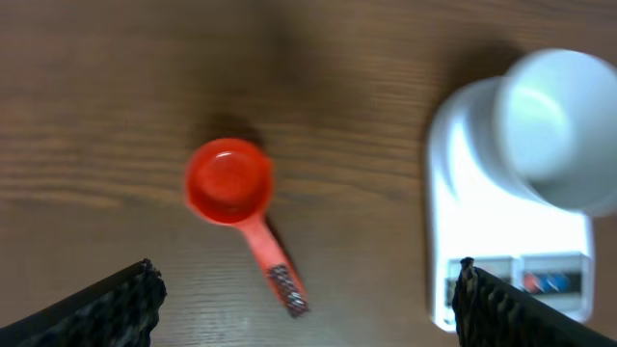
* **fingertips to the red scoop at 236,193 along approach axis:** 15.6 cm
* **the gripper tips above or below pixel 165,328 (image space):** above
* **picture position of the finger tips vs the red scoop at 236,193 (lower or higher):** lower
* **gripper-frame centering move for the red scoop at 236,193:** 6.1 cm left; 5.7 cm down
